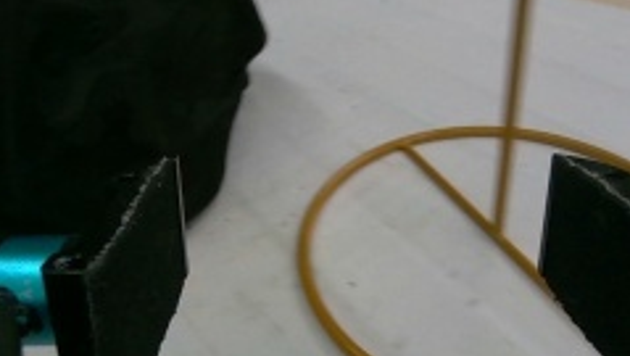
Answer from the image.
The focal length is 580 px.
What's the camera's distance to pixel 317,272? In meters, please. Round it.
0.22
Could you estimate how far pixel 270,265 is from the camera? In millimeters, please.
227
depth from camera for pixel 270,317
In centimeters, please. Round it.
21
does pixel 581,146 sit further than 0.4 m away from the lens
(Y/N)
N.
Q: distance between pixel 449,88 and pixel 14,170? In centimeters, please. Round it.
22
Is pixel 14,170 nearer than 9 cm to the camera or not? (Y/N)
N.
